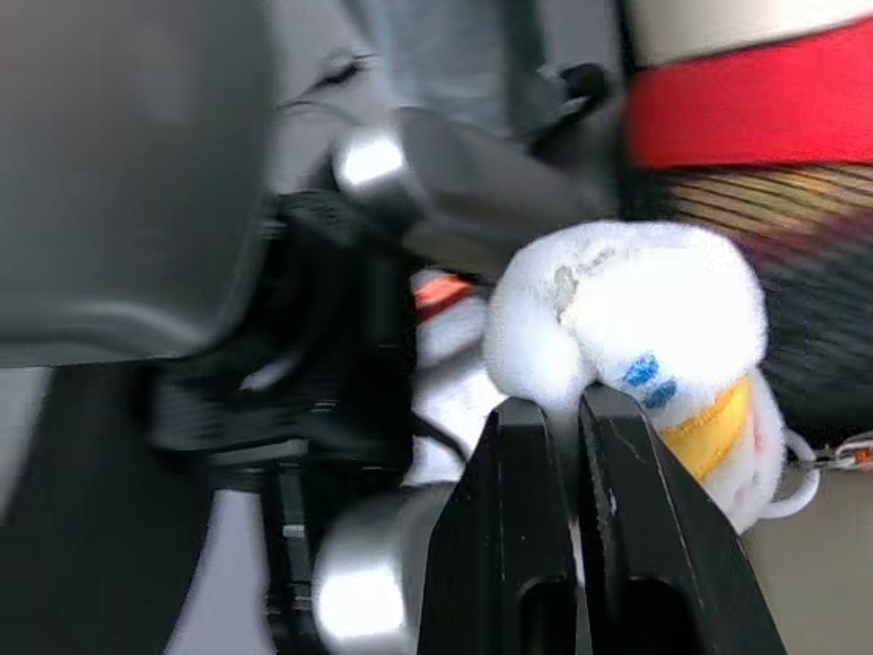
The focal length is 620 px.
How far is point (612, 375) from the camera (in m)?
0.094
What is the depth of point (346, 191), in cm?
31.4
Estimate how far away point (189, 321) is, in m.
0.160
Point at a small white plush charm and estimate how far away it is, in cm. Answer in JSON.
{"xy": [629, 342], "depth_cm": 9.4}
